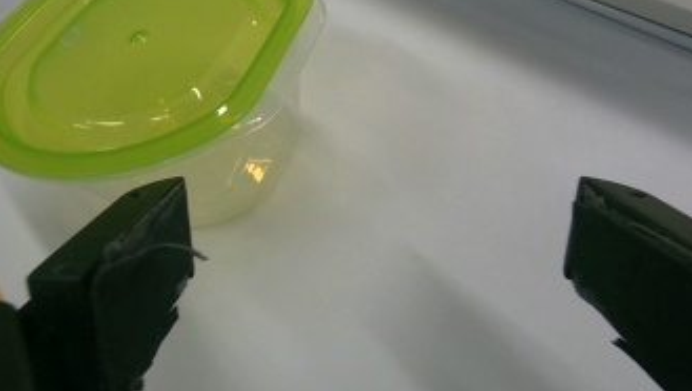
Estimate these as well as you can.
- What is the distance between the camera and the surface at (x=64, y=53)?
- about 154 mm
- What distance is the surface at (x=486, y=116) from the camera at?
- about 177 mm
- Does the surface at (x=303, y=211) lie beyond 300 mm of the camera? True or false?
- false
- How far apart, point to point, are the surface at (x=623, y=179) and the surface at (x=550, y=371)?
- about 71 mm
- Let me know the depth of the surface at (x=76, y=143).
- about 135 mm
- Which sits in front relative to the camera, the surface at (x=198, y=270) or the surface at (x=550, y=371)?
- the surface at (x=550, y=371)
